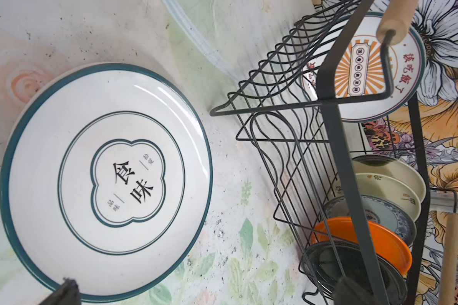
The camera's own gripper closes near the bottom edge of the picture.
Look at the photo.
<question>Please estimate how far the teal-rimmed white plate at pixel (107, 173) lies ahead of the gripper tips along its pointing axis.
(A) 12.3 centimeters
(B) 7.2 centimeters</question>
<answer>A</answer>
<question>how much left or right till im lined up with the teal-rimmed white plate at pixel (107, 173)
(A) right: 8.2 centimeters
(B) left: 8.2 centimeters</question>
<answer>B</answer>
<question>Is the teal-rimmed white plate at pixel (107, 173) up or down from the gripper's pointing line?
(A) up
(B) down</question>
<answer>B</answer>
